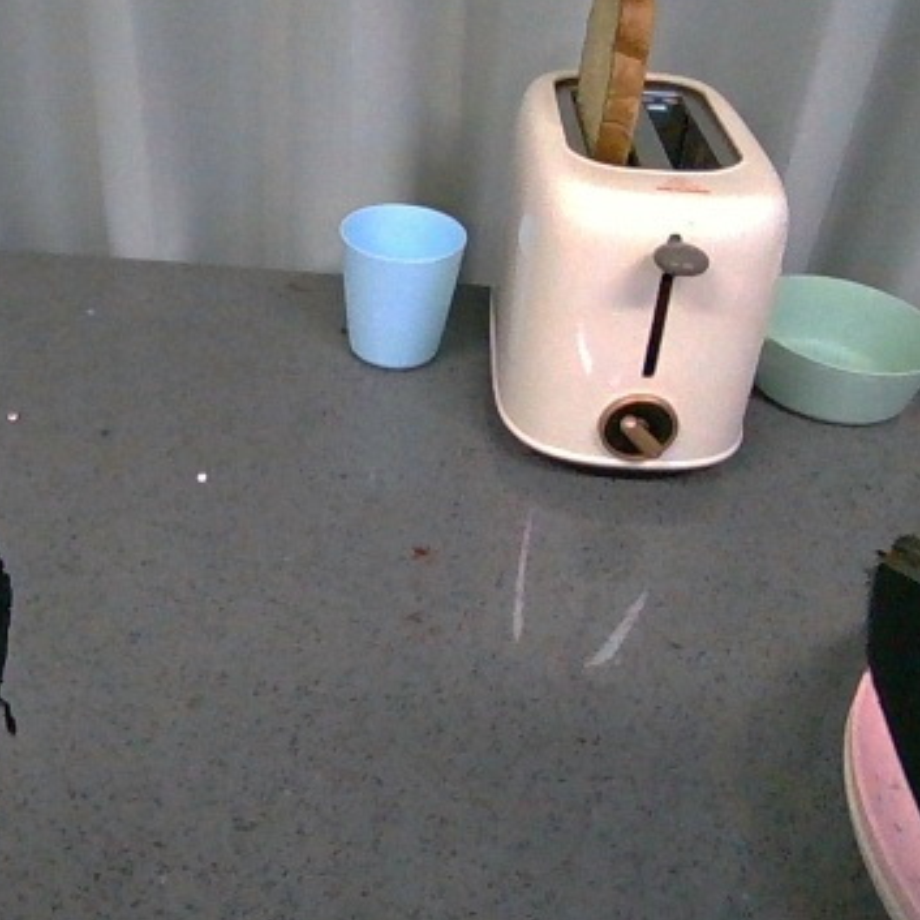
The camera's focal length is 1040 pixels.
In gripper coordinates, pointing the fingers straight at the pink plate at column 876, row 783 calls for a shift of 7.6 in right and 10.3 in down.
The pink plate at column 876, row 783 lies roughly 14.6 in from the fingertips.
